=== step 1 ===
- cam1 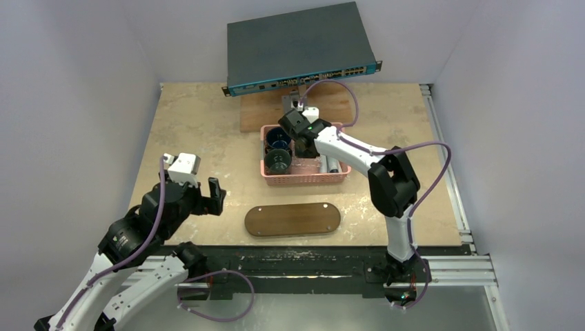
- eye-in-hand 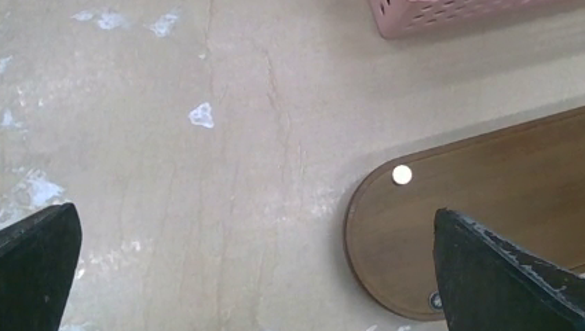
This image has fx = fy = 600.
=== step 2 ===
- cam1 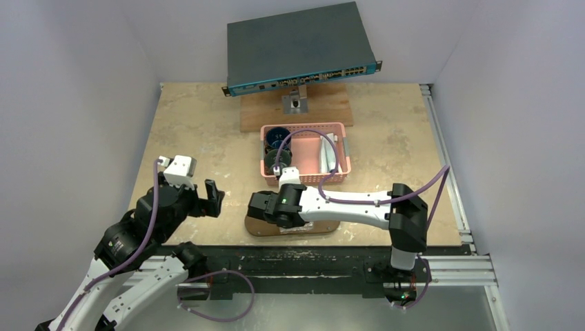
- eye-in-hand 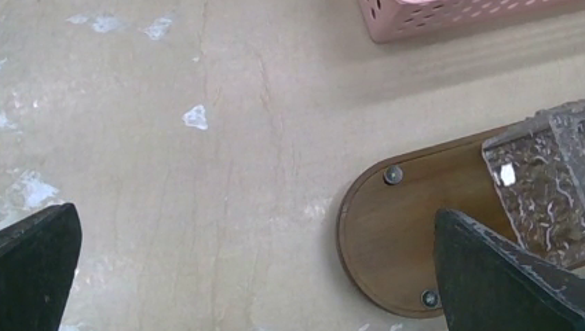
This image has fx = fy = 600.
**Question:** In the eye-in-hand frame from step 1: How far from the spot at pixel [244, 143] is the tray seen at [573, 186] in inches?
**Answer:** It comes to 8.5 inches.

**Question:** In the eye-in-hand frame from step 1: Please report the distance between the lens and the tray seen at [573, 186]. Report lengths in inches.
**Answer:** It's roughly 15.2 inches from the lens.

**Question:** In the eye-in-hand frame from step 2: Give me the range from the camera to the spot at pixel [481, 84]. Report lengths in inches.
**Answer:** Its depth is about 17.0 inches.

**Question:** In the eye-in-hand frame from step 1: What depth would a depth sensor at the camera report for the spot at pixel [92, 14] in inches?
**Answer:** The spot at pixel [92, 14] sits about 15.5 inches away.

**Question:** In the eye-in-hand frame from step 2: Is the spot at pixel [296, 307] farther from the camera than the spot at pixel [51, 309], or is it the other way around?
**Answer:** The farther one is the spot at pixel [296, 307].

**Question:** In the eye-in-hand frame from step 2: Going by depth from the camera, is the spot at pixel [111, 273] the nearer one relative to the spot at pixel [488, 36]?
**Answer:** Yes.

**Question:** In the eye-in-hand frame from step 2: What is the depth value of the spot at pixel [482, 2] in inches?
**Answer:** 15.1 inches, roughly.

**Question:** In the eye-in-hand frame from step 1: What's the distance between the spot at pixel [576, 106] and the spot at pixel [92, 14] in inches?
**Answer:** It comes to 13.6 inches.

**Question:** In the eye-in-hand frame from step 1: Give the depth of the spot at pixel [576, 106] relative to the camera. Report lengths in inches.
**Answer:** Maybe 16.8 inches.

